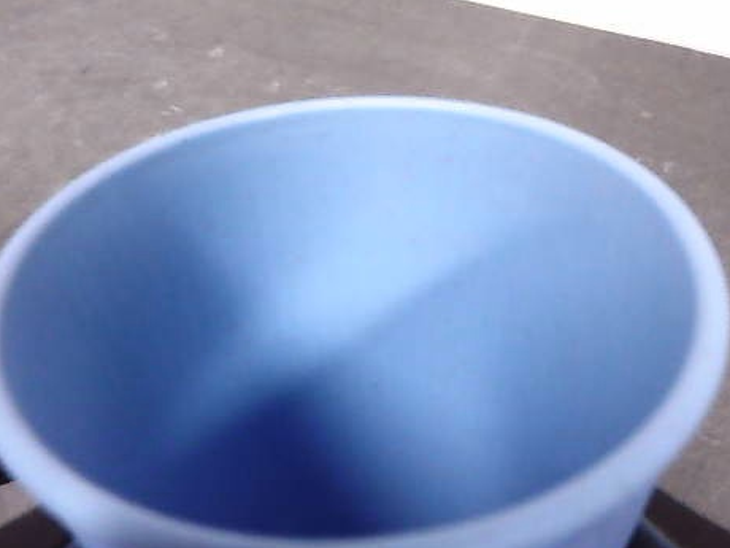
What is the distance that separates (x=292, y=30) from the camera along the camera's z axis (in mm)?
716

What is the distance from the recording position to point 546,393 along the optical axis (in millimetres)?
108

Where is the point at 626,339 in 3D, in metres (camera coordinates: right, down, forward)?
(0.032, 0.008, 0.089)

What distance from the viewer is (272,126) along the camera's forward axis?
0.107 m

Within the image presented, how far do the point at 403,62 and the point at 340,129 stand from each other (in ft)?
1.976

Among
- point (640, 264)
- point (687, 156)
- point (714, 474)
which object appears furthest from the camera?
point (687, 156)

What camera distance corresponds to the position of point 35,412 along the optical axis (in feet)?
0.241

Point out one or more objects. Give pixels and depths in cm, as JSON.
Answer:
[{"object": "blue cup", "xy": [354, 396], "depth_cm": 12.8}]

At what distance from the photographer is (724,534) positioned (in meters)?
0.079

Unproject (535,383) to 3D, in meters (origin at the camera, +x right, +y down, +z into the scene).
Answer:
(0.026, 0.017, 0.110)

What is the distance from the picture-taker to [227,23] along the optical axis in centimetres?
72.2

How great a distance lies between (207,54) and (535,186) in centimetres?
63.5

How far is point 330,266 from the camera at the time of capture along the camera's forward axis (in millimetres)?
119

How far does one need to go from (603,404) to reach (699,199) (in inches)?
20.50

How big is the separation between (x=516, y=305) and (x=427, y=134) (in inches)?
1.15

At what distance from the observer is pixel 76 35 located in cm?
69.6

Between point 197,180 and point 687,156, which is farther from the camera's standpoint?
point 687,156

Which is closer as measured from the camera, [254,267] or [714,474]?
[254,267]
